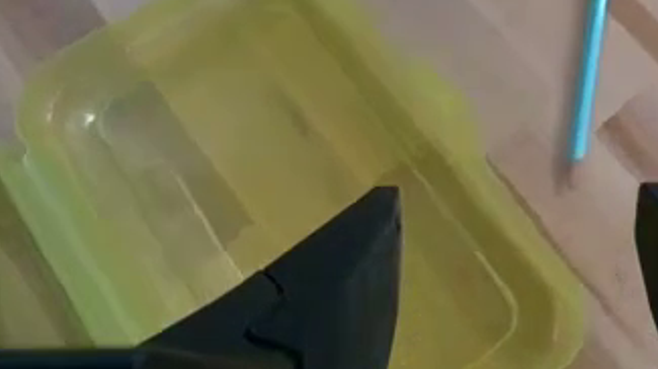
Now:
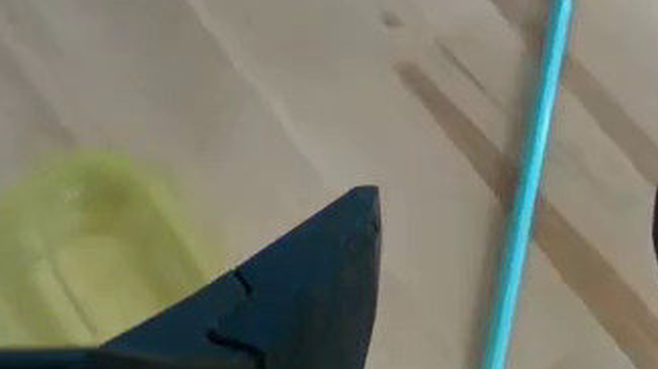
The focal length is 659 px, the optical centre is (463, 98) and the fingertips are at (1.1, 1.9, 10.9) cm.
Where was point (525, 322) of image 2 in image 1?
[606, 70]
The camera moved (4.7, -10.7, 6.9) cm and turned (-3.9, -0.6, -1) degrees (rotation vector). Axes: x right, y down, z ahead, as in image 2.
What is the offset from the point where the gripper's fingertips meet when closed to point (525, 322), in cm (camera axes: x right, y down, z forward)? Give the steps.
Match in image 1: (606, 70)
Lens distortion: small
With the camera's turn undone = (606, 70) rotated by (3.9, 0.6, 1) degrees = (615, 27)
Shift in y = 27 - 322 = -295 px
Pixels from centre = 27 - 98 = -71 px
Depth = (focal length · move down - pixels from centre · move ahead) / shift = (659 · (-10.7) - (-71) · 6.9) / (-295) = (-7051.3 - (-489.9)) / (-295) = -6561.4 / (-295) = 22.2 cm
Right of the camera = (x - centre x) · depth / focal length = (525 - 463) · 22.2 / 659 = 2.1 cm
Down from the camera = (y - centre y) · depth / focal length = (322 - 98) · 22.2 / 659 = 7.5 cm
Offset = (right, down, depth) - fingertips = (2.1, 7.5, 22.2) - (1.1, 1.9, 10.9) = (1.0, 5.6, 11.3) cm
Would closing now pinch that exact spot? no
